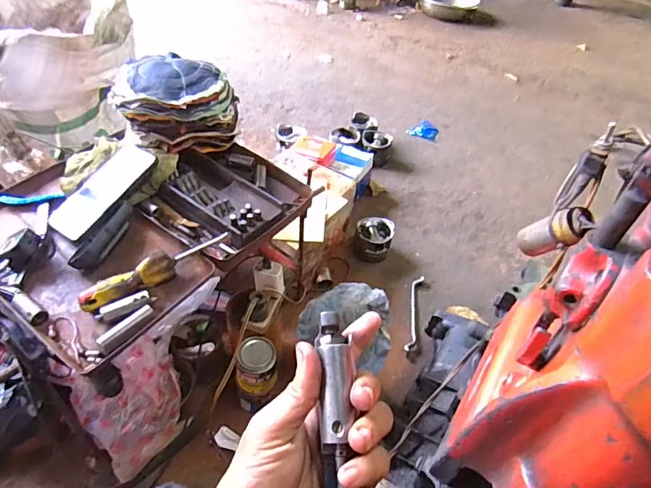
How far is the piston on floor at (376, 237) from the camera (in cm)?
115.2
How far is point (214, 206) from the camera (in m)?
0.681
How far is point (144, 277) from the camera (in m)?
0.572
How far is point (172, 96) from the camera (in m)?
0.686
